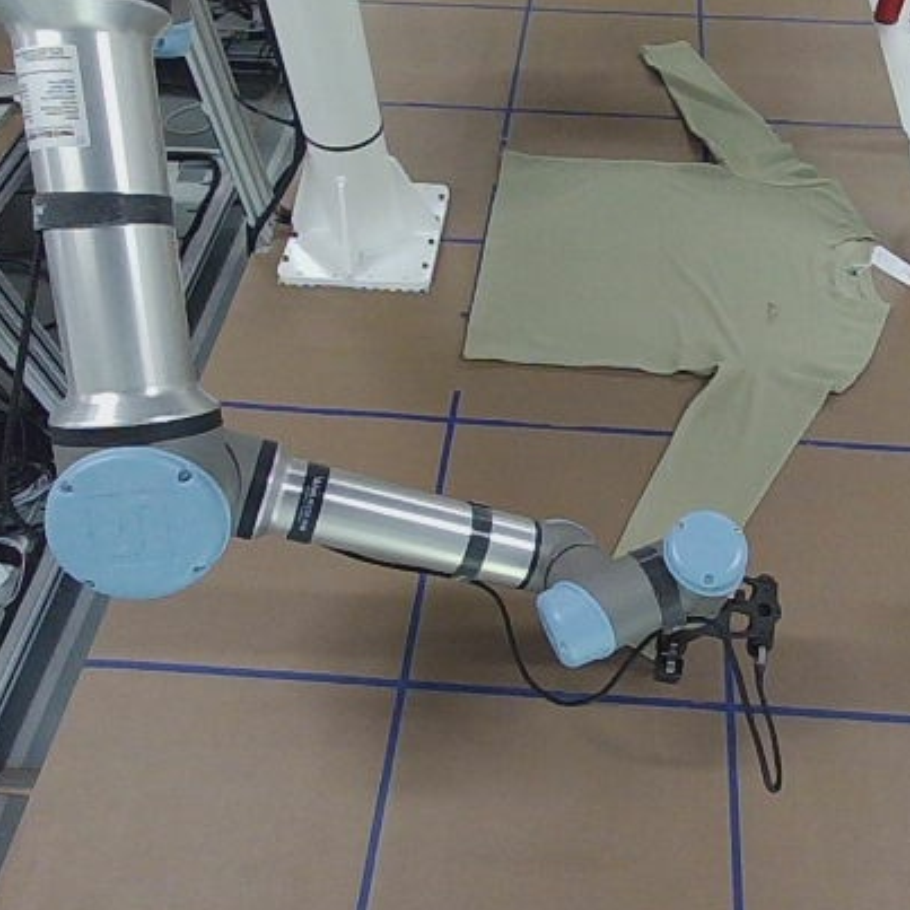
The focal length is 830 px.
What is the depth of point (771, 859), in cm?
91.1
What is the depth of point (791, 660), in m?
1.04
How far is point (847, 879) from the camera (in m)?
0.90
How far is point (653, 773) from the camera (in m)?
0.96
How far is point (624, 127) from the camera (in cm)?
168.9
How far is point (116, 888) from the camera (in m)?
0.89
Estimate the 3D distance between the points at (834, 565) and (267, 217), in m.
1.08
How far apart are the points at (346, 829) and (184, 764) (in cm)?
21.0
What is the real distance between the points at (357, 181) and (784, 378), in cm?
73.8
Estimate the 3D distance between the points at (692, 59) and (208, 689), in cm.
156.5
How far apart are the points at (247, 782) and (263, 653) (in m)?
0.15
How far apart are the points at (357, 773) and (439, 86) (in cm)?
139.6
